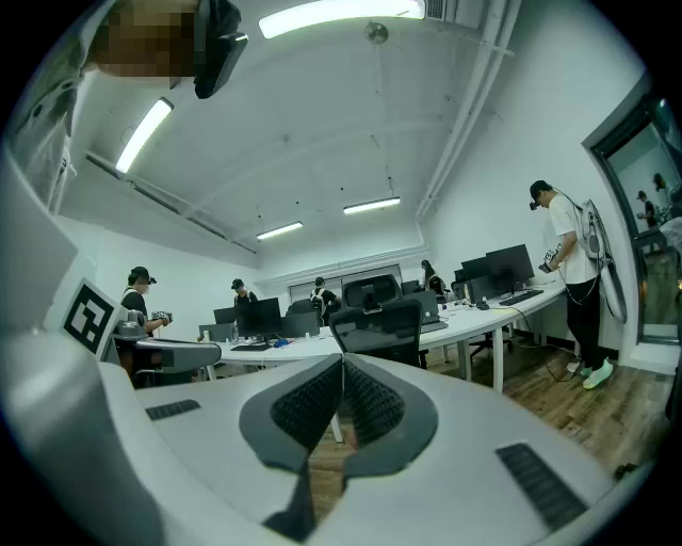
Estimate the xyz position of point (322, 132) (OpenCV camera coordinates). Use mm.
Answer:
(-318, -2192, 2039)

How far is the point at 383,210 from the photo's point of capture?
444.2cm

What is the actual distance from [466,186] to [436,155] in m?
1.01

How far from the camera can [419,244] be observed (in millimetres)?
4150

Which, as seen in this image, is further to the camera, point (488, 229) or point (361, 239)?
point (361, 239)

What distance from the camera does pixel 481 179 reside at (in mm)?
1755

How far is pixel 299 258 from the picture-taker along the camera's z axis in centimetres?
482.6

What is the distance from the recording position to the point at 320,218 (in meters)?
4.35

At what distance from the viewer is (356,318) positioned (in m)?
0.83

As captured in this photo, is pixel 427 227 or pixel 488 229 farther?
pixel 427 227

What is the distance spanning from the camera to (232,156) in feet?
6.59

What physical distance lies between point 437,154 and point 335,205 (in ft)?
8.56

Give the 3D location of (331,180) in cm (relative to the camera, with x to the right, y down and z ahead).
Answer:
(-22.6, -194.5, 311.7)

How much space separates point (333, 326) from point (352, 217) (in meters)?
4.17

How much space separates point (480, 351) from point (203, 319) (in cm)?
500.0

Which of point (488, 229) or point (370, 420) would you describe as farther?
point (488, 229)

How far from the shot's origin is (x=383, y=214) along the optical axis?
14.569 feet

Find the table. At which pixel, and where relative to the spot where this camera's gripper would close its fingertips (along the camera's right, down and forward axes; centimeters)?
(469, 320), offset (89.7, 28.0, 83.1)
